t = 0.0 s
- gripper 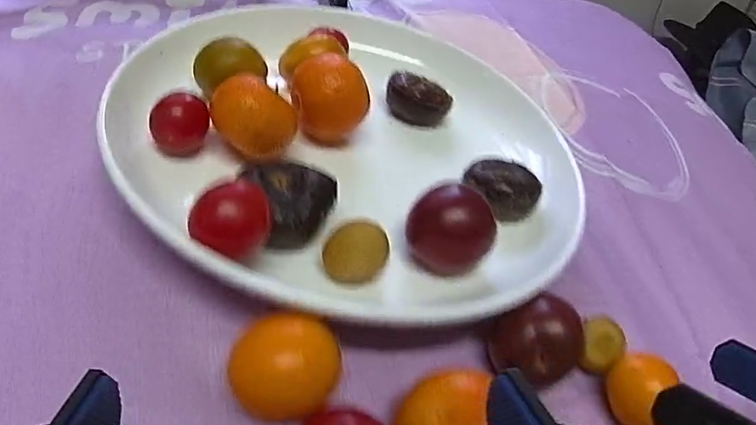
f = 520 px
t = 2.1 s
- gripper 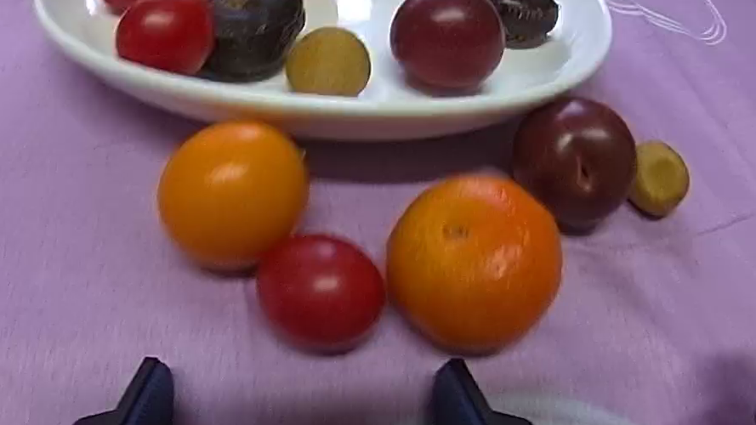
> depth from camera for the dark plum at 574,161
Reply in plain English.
Maybe 5.3 in.
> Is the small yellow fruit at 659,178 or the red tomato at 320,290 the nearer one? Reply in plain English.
Pretty sure it's the red tomato.
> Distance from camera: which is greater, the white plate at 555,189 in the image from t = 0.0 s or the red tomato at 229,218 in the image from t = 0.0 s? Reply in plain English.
That's the white plate.
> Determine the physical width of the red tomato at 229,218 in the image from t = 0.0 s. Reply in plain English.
Close to 1.1 in.
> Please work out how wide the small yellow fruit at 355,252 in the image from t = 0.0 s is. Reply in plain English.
Looks like 1.1 in.
